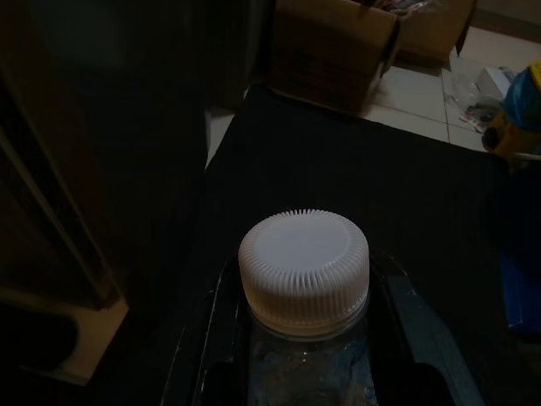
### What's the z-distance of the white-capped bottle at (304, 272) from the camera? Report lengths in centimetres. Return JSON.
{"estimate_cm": 6.9}

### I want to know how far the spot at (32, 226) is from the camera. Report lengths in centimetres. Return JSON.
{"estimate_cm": 44.4}

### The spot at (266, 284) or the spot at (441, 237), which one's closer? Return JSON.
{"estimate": "spot at (266, 284)"}

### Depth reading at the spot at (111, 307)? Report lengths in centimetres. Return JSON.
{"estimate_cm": 70.3}

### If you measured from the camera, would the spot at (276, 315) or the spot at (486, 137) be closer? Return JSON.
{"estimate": "spot at (276, 315)"}

